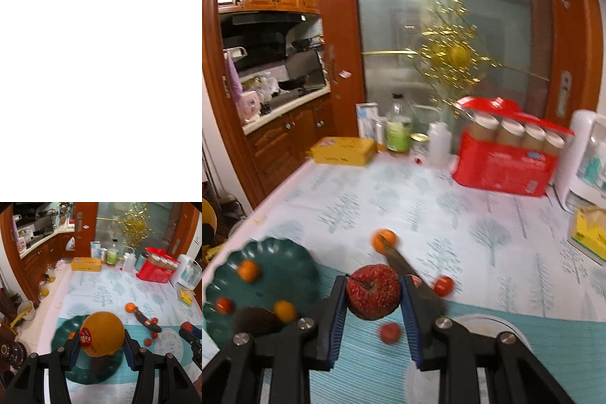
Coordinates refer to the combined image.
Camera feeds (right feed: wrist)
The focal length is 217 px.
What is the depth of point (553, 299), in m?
0.279
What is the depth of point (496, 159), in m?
0.427
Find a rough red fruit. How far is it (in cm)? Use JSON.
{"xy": [372, 291], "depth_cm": 10.5}
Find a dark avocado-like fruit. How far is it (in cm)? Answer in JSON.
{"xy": [253, 319], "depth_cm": 24.9}
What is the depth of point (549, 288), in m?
0.297
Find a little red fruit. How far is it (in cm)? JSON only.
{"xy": [224, 304], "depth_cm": 29.3}
